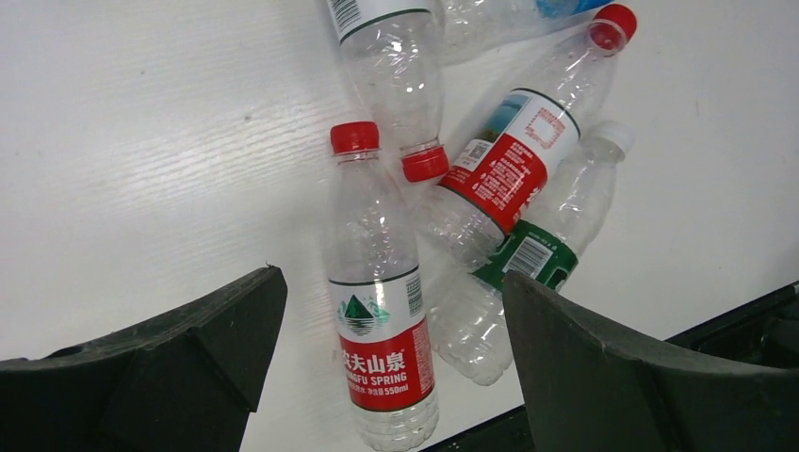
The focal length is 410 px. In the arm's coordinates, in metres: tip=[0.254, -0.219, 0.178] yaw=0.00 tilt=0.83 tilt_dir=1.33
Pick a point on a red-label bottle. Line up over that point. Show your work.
Red-label bottle: at (382, 320)
Going straight down, the gripper lands at: (354, 239)
Error right in the picture ≈ 0.016 m
Error up in the picture ≈ -0.052 m
Picture right, in the arm's axes = (cos(yaw), sin(yaw)) = (cos(0.00), sin(0.00)) = (1.000, 0.000)
Picture up, in the arm's axes = (-sin(yaw), cos(yaw)) = (0.000, 1.000)
Move = error right × picture right + error up × picture up = 0.016 × (1.000, 0.000) + (-0.052) × (0.000, 1.000) = (0.016, -0.052) m
Goal = tip + move = (0.254, -0.219) + (0.016, -0.052) = (0.270, -0.271) m
Length of the move = √(0.016² + (-0.052)²) = 0.054 m
Lined up before the move (within 0.02 m)? 0.054 ≥ 0.02, so no
